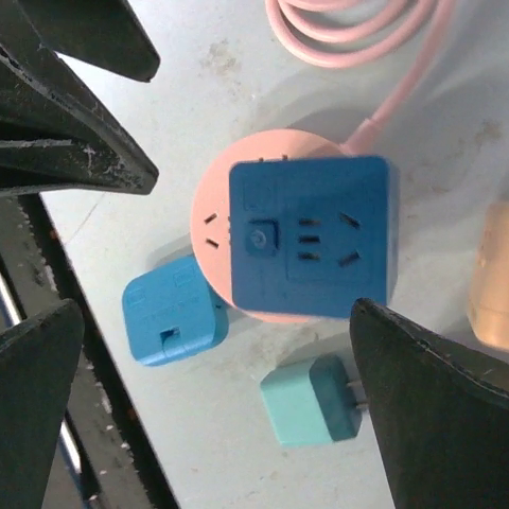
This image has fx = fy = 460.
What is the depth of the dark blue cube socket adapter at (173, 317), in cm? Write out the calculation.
Physical span ≈ 5.6 cm
Edges: (156, 269), (188, 356)
Span in pixels = √((188 − 156)² + (356 − 269)²) = 93 px
Distance from the camera = focal length × physical span / span in pixels = 460 × 5.6 / 93 = 27.7 cm
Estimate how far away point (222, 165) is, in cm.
24.5
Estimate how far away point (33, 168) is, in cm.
15.3
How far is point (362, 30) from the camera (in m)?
0.229
